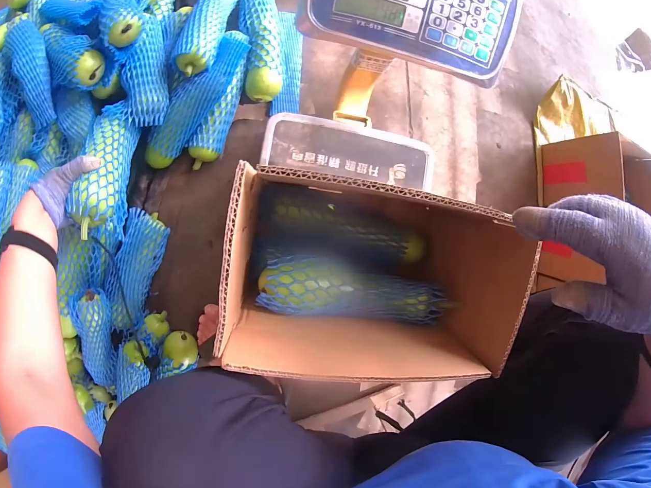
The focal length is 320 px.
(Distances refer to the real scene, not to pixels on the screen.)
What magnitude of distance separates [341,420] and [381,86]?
738mm

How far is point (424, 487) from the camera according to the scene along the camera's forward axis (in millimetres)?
177

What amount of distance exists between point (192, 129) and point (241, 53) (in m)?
0.155

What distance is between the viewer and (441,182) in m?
0.649

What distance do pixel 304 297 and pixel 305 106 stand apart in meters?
0.399

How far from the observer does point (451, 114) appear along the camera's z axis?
62.8cm

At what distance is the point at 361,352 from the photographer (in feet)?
1.024

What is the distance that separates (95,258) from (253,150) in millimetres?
359

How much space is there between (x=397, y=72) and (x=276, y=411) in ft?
2.162

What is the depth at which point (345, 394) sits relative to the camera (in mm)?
637

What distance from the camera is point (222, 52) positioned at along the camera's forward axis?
432 mm

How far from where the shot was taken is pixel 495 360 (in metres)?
0.303

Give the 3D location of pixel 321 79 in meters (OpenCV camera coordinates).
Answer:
(-0.003, -0.330, 0.572)

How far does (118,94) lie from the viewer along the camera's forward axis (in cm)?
45.3

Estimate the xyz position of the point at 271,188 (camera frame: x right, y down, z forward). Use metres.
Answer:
(-0.073, -0.076, 0.421)

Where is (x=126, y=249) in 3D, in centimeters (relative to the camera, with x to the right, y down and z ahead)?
(-34.5, 0.5, 47.0)

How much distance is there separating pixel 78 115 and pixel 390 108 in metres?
0.604

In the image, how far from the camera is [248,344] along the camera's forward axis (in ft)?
0.937
